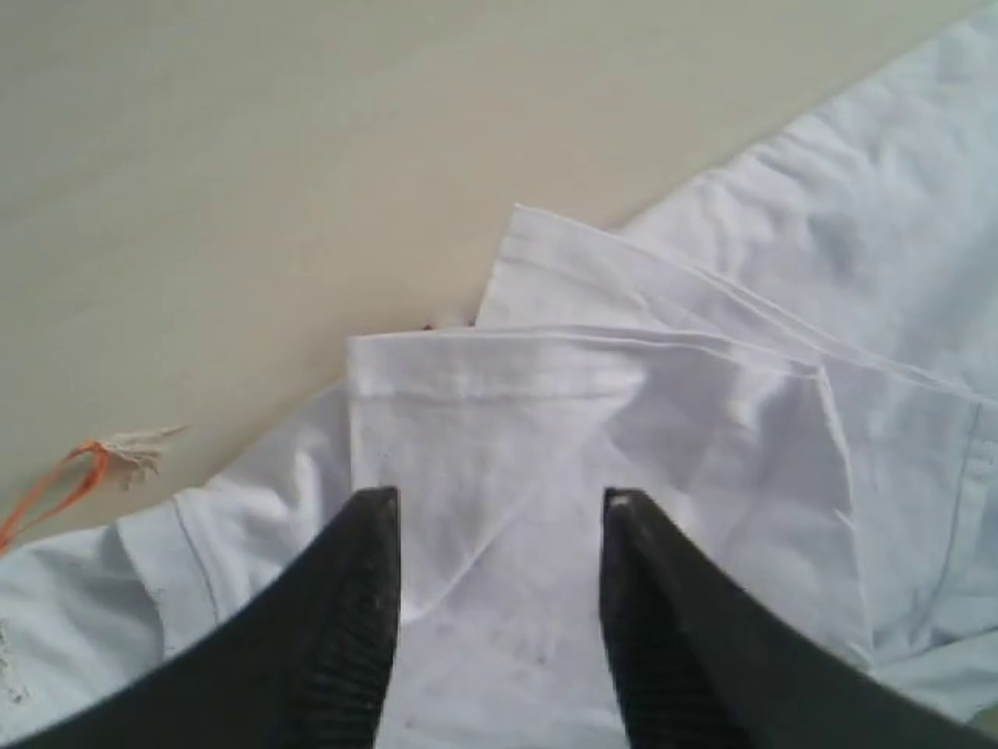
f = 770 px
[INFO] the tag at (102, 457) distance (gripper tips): 0.210m
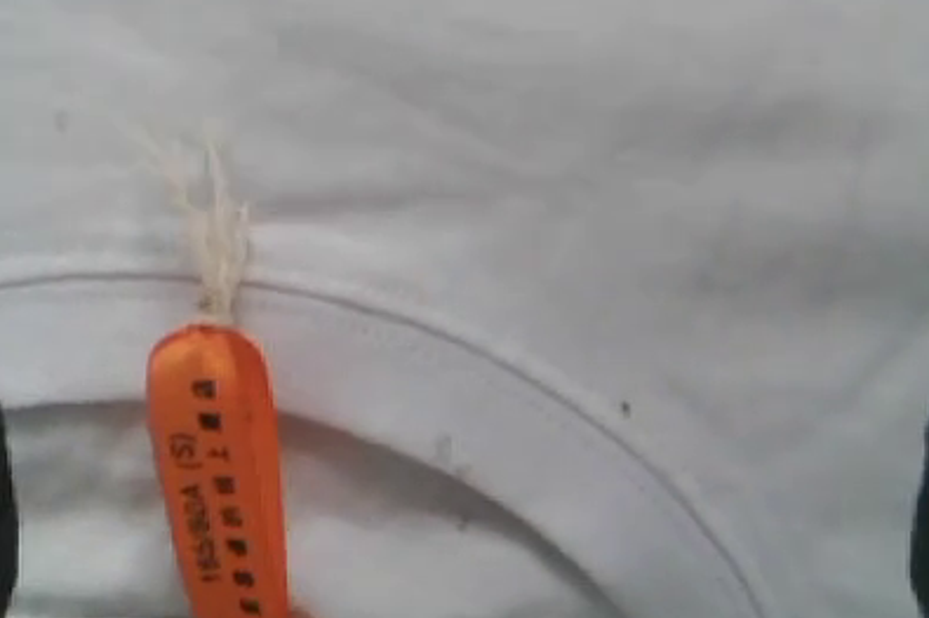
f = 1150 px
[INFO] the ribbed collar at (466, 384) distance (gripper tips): 0.050m
